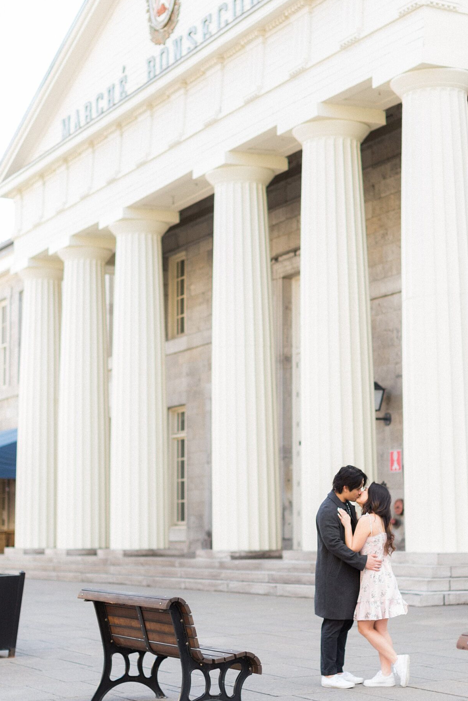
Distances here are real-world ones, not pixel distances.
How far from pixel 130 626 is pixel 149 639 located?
0.33m

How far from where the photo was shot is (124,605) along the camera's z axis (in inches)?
350

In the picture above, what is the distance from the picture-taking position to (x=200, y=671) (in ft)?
31.2

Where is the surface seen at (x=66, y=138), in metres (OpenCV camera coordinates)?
(-3.80, -4.83, 27.35)

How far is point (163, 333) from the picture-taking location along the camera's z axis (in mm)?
25645

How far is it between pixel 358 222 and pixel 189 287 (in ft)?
37.6

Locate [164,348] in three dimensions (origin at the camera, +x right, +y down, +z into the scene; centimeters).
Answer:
(-151, -5, 2599)

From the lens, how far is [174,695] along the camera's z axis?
949 cm

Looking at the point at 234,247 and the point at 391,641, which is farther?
the point at 234,247

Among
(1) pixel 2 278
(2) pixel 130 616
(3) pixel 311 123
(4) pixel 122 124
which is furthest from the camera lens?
(1) pixel 2 278

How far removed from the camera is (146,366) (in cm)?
2515

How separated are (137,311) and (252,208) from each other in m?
4.53

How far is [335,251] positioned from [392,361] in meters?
4.33

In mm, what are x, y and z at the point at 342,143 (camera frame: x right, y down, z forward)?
(1747, -3345, 19309)

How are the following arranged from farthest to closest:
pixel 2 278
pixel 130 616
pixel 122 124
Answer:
pixel 2 278
pixel 122 124
pixel 130 616

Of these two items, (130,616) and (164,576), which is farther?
(164,576)

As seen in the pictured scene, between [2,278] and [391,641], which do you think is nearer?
[391,641]

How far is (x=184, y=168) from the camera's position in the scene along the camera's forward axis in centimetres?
2315

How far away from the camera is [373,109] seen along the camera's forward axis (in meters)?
19.4

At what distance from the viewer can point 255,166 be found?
71.4 feet

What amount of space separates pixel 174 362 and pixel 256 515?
1017cm

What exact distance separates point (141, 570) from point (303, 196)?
27.2 ft

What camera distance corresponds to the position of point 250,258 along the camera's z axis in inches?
851
